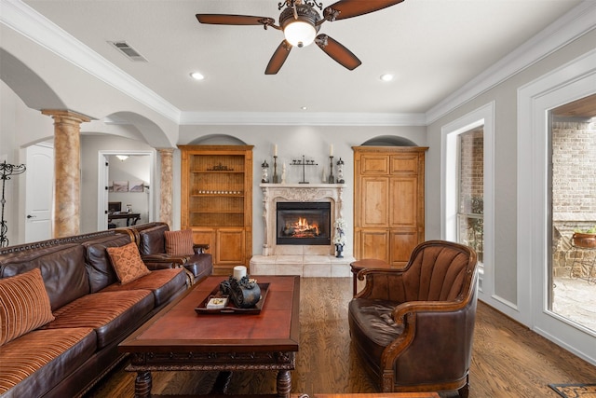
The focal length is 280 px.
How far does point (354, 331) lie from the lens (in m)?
2.15

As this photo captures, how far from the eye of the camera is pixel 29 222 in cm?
526

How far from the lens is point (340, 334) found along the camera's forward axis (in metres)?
2.69

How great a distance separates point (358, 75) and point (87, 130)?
4.87m

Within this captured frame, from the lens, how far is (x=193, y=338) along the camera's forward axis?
1.54 m

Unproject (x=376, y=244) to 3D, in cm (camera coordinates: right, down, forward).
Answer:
(145, 84, 522)

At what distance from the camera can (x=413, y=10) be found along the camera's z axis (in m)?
2.31

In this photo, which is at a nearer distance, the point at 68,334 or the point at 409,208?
the point at 68,334

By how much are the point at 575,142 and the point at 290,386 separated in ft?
10.3

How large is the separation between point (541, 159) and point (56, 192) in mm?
4874

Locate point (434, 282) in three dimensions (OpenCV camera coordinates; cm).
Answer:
(108, 67, 225)

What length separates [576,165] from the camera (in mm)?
2537

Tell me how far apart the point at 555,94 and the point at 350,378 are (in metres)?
3.01

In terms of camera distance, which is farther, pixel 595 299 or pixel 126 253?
pixel 126 253

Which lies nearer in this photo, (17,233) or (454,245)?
(454,245)

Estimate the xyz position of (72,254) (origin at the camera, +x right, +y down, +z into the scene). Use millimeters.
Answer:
(-1989, 492, 2490)

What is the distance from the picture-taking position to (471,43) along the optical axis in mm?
2795

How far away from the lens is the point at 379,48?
2.89 meters

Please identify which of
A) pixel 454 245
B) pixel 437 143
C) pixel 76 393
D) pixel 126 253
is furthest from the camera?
pixel 437 143

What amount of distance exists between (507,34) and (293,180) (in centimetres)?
354

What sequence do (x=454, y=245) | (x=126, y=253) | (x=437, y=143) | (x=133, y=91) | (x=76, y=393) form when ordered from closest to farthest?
(x=76, y=393) → (x=454, y=245) → (x=126, y=253) → (x=133, y=91) → (x=437, y=143)

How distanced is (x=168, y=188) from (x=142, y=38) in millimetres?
2836

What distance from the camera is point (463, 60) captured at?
314 cm
